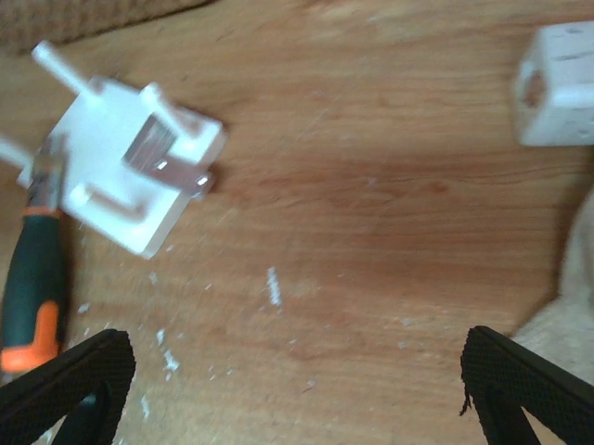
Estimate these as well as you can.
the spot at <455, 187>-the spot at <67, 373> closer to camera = The spot at <67, 373>
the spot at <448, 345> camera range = 8.6 inches
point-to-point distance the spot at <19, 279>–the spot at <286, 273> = 7.7 inches
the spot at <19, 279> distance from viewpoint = 10.3 inches
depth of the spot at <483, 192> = 9.6 inches
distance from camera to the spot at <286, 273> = 10.1 inches
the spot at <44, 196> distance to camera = 11.4 inches
